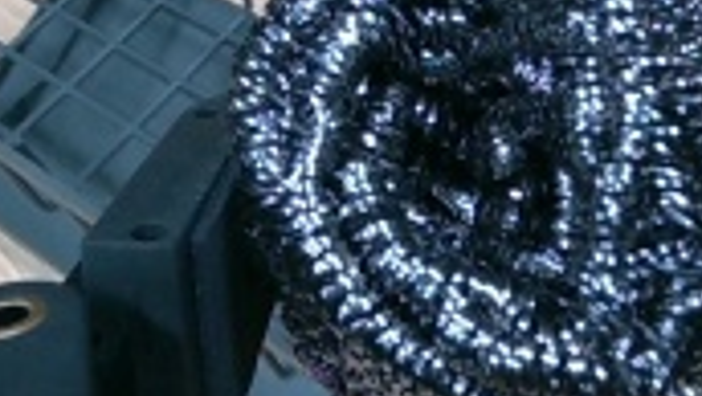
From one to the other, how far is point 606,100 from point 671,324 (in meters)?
0.021

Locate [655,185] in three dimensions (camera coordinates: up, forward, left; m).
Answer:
(0.001, 0.078, -0.028)

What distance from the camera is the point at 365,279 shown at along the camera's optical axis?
80mm

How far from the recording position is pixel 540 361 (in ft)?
0.243

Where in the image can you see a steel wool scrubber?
[504,198]

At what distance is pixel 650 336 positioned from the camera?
0.074 m

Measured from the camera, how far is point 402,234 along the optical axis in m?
0.080

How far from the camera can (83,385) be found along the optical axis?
6.5 centimetres

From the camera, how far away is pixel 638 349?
2.92 inches

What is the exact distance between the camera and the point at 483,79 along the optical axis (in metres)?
0.087

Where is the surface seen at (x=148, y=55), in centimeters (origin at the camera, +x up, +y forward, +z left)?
(4.4, 27.7, 6.1)

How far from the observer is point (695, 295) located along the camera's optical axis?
0.076m

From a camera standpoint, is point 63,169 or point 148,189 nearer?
point 148,189

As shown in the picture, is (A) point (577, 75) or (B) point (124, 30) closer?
(A) point (577, 75)

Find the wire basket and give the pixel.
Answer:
(34, 14)

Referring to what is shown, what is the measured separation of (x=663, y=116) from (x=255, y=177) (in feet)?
0.126

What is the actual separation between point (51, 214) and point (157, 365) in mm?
204

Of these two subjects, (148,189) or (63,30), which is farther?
(63,30)
